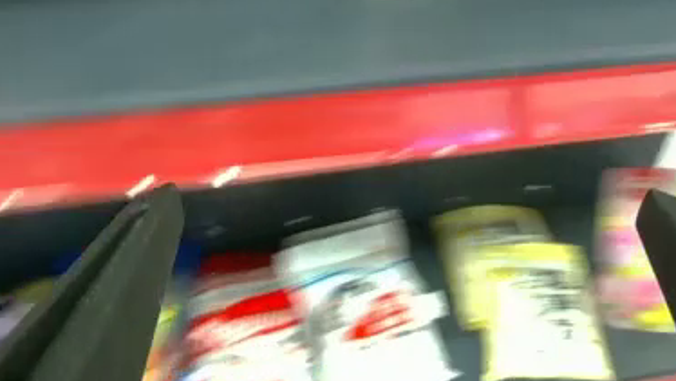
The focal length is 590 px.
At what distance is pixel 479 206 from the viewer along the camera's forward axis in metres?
0.823

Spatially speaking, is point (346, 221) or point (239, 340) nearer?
point (239, 340)

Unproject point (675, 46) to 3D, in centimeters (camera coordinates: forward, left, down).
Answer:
(34.9, -20.1, -8.6)

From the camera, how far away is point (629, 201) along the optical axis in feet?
2.030

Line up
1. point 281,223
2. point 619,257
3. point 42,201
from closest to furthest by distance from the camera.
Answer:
point 42,201, point 619,257, point 281,223

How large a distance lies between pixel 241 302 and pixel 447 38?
0.427 meters

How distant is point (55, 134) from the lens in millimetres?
316

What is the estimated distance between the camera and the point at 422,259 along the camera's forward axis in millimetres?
770

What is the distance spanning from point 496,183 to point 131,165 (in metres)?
0.581

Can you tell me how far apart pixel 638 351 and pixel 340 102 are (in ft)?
1.768

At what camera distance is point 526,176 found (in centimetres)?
80.6

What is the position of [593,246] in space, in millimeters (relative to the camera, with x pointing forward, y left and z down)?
(782, -346, 77)

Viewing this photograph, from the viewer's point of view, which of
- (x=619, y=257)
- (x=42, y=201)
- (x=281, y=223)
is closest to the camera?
(x=42, y=201)

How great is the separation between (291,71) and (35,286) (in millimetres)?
570

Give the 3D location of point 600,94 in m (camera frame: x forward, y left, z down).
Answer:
(0.344, -0.154, -0.056)

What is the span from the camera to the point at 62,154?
0.319 meters

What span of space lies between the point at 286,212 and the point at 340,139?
1.493ft

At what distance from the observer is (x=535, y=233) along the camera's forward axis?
779 mm

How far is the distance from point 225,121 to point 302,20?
0.353ft

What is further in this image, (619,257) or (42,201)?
(619,257)

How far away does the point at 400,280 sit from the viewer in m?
0.691

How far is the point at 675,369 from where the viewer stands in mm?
645

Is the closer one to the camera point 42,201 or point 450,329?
point 42,201
